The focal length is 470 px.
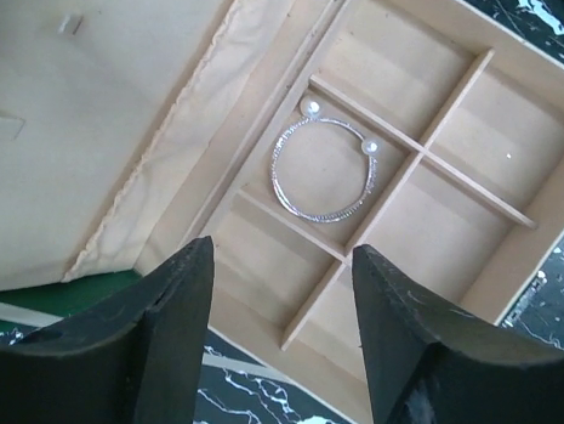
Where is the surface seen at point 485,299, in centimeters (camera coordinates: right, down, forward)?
(12.2, 5.2, 28.1)

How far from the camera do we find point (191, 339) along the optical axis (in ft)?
0.375

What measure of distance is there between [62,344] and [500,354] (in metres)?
0.059

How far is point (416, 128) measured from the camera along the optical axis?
300 millimetres

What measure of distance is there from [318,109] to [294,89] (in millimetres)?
47

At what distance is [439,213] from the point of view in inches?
12.08

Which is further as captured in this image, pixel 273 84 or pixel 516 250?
pixel 516 250

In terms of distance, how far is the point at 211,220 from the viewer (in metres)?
0.276

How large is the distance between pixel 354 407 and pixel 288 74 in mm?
198

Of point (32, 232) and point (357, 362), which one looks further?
point (357, 362)

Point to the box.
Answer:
(507, 125)

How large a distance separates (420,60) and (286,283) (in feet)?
0.559

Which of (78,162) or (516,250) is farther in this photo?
(516,250)

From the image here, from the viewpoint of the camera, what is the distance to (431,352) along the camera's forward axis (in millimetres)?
66

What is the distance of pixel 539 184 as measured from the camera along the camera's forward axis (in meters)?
0.297

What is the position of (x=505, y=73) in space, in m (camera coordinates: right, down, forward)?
(0.139, -0.086, 0.286)

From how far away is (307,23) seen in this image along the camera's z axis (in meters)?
0.249

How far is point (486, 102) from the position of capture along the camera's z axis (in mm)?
294
